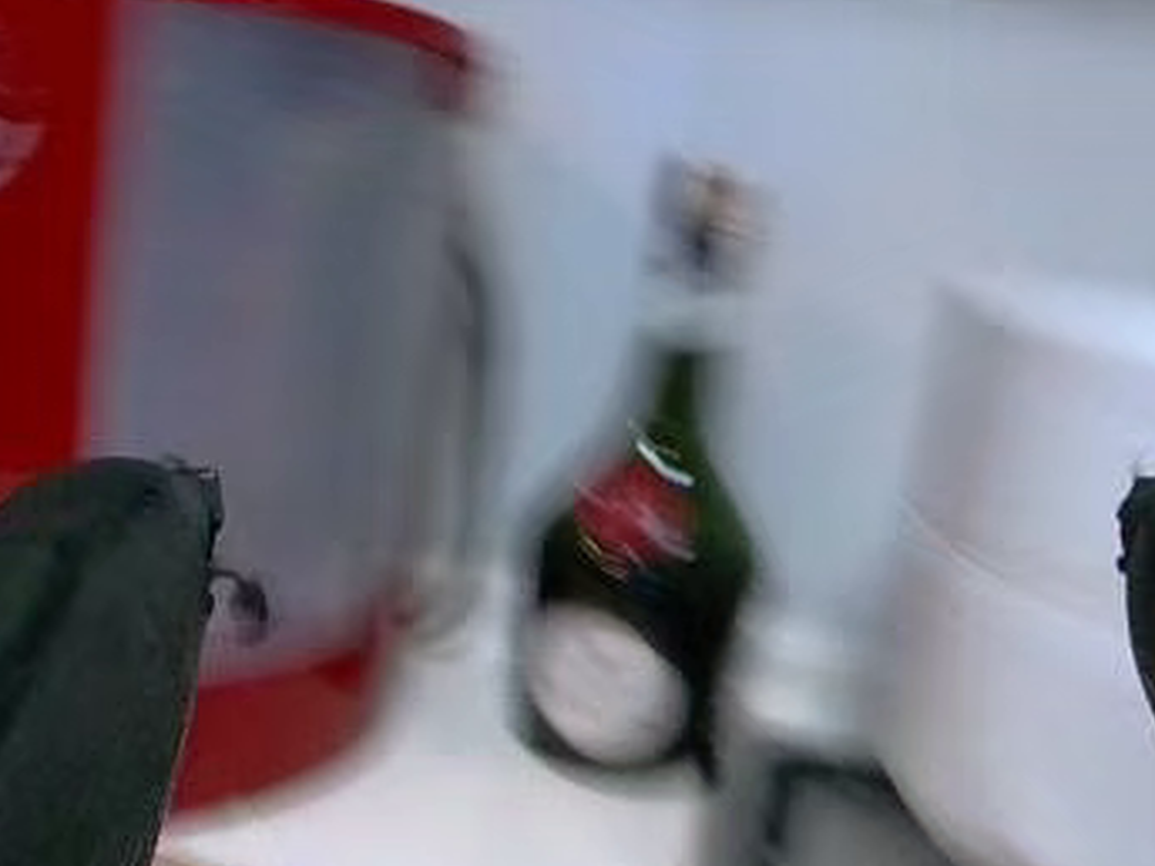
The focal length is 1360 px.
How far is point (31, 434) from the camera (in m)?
0.437
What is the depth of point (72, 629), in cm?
7.3
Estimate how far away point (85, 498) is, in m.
0.083
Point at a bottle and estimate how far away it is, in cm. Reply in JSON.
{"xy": [646, 555], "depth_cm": 51.4}
